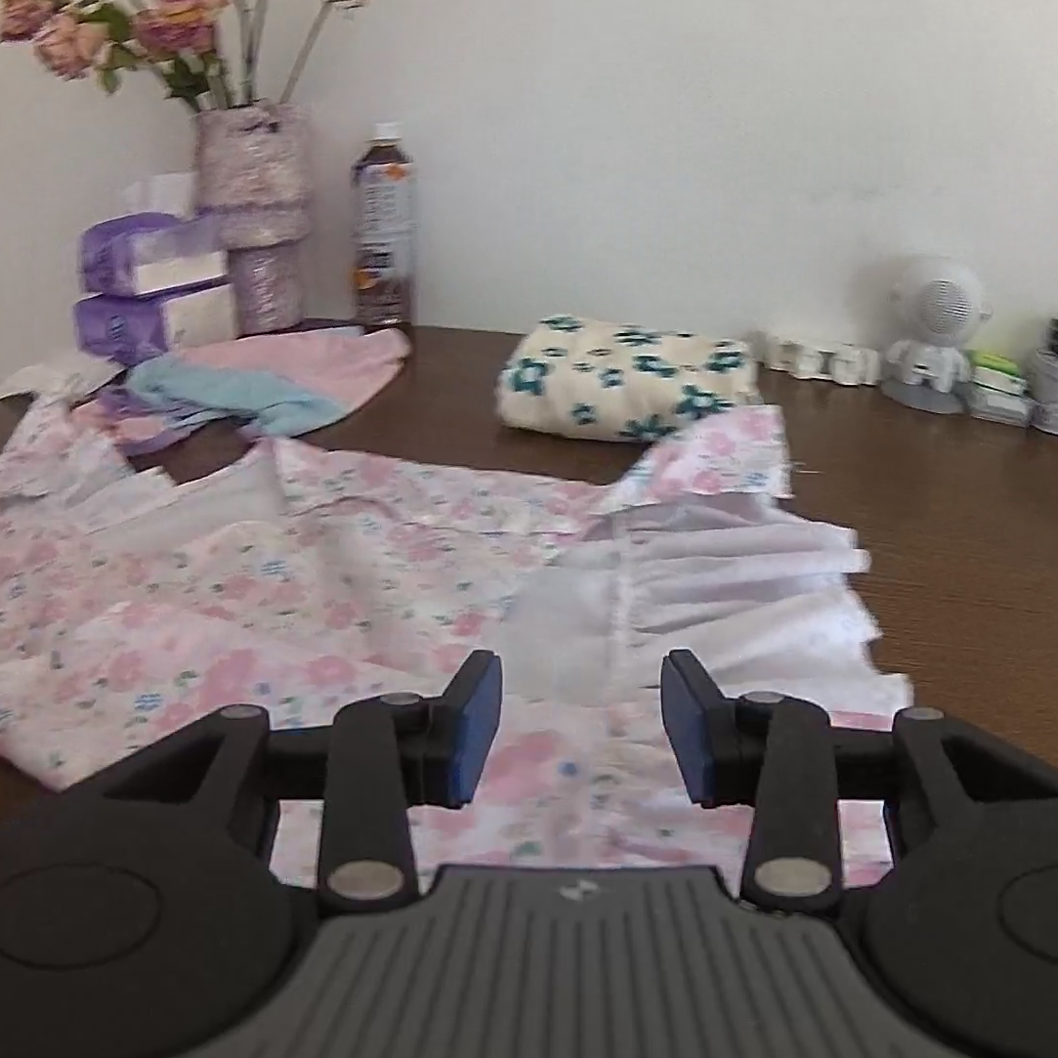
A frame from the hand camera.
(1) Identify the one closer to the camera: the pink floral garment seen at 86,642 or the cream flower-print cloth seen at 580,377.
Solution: The pink floral garment
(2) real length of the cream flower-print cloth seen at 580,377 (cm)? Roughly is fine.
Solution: 16 centimeters
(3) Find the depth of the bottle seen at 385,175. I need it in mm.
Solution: 629 millimeters
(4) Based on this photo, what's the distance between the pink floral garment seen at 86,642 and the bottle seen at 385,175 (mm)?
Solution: 522 millimeters
